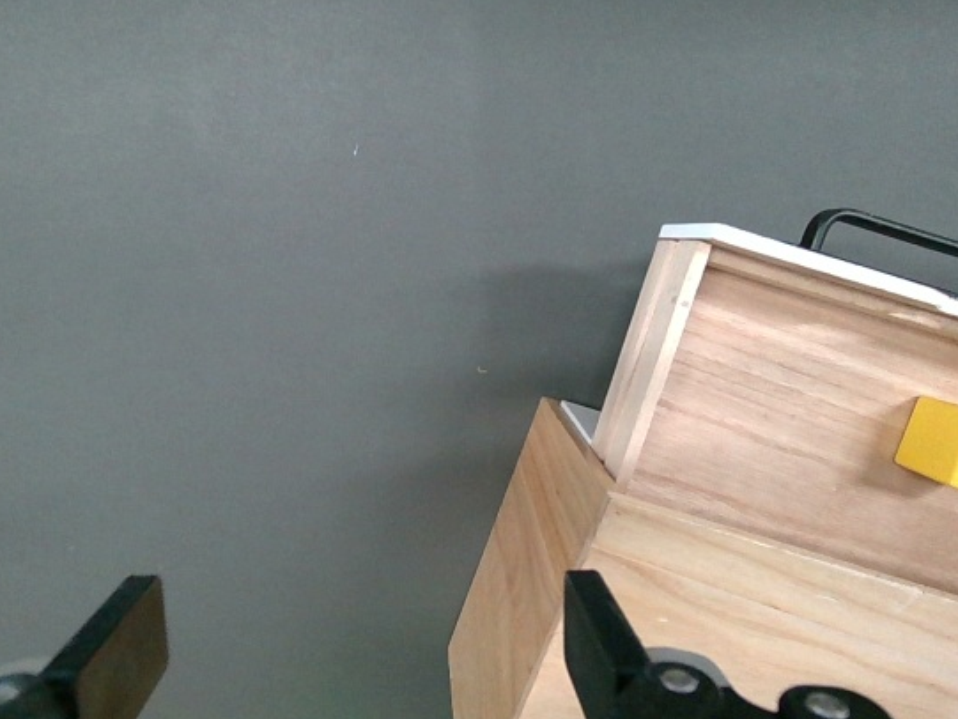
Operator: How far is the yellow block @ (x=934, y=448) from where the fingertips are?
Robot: around 0.425 m
